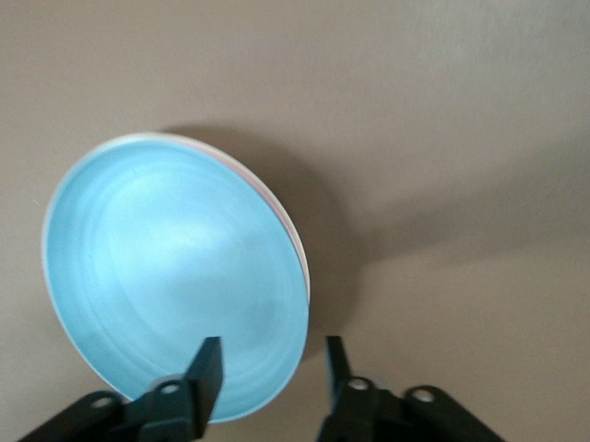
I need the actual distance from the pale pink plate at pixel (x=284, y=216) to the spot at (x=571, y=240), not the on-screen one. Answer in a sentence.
From the pale pink plate at pixel (x=284, y=216) to the spot at (x=571, y=240) it is 0.175 m.
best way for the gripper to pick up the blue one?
pinch it gently by the rim
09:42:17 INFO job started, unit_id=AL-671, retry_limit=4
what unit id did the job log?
AL-671
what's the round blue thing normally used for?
It's normally used for holding or serving food.
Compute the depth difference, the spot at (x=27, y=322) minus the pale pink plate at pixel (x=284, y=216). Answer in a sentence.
The camera's distance to the spot at (x=27, y=322) is greater than its distance to the pale pink plate at pixel (x=284, y=216) by 0.109 m.
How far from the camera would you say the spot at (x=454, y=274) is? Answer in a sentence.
The camera is separated from the spot at (x=454, y=274) by 0.236 m.
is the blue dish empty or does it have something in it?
empty
